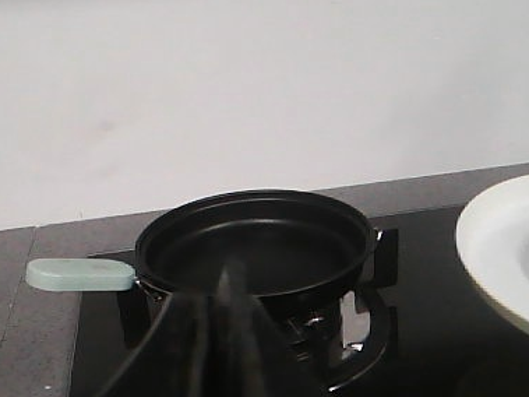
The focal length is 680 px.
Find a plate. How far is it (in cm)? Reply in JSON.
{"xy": [505, 231], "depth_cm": 44.5}
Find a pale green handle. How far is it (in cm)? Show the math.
Position in the image: (56, 274)
Edges: (27, 275), (134, 275)
Size in pixels = 134 − 27 = 107 px
True size ≈ 6.2 cm
Distance from the camera = focal length × true size / size in pixels = 680 × 6.2 / 107 = 39.4 cm
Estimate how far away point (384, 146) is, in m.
0.782
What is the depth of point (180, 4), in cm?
68.9
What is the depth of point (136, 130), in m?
0.738
